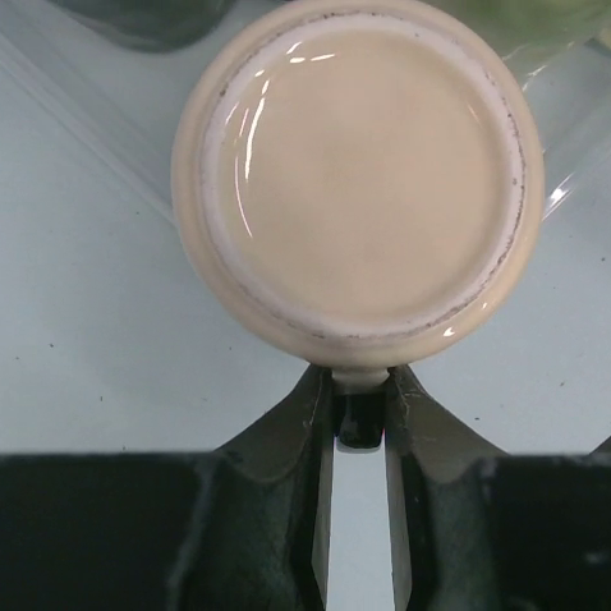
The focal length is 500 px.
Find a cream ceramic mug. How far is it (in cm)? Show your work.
Pixel: (357, 164)
Edges: (226, 46), (491, 311)
Size in the image = √((491 - 226)² + (311 - 46)²) = 375 px
Real size ≈ 7.8 cm
Depth = focal length · real size / size in the image = 500 · 7.8 / 375 = 10.4 cm
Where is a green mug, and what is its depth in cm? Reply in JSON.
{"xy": [527, 30], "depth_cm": 16.5}
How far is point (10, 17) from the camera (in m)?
0.231
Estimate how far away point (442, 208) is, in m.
0.108
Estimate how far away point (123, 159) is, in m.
0.244
